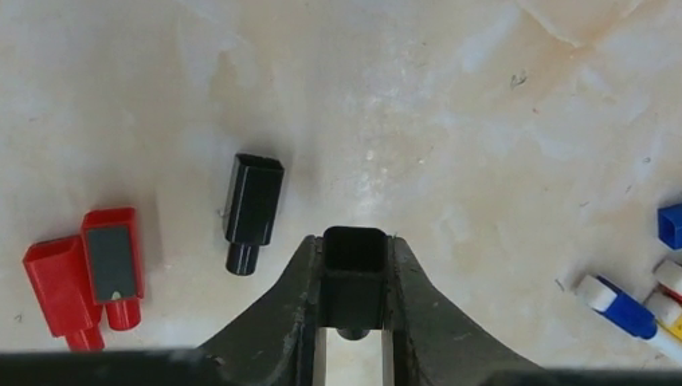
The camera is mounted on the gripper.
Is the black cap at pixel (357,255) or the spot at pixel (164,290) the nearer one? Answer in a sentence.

It's the black cap at pixel (357,255).

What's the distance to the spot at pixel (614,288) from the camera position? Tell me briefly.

Depth: 211 millimeters.

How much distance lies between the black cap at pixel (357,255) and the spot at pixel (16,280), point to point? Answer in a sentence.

It's about 97 millimeters.

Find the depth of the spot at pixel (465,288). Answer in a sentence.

That's 205 millimeters.

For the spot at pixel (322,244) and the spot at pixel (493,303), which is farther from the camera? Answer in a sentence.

It would be the spot at pixel (493,303).

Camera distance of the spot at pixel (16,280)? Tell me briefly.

162 millimeters.

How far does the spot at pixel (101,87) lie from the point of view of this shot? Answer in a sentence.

It's roughly 151 millimeters from the lens.

